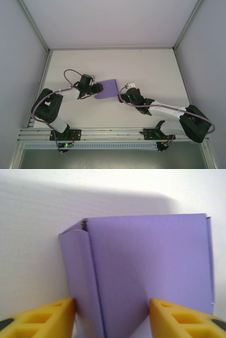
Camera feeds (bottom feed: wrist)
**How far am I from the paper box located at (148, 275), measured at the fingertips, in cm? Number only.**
3.1

